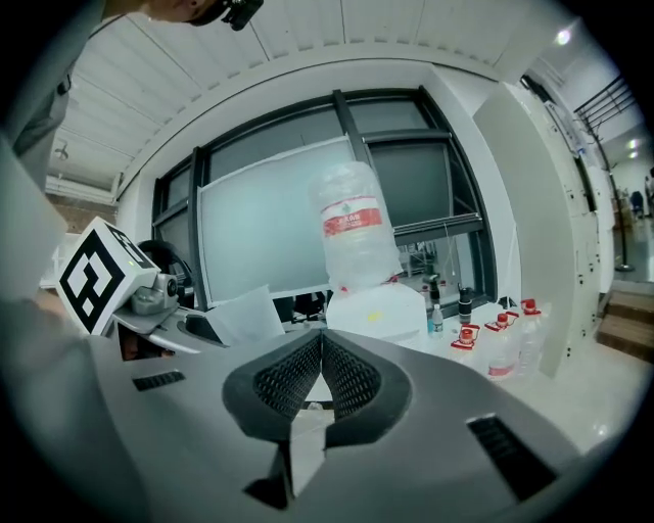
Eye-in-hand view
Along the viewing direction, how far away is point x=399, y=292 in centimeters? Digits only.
47.1
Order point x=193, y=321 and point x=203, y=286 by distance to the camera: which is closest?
point x=193, y=321
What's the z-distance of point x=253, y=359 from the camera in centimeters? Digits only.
6.1
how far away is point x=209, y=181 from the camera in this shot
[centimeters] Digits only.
142.3
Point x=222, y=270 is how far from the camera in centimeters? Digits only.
131.0
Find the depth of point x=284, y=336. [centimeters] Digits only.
9.4
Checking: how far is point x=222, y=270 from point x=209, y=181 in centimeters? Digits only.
105.2
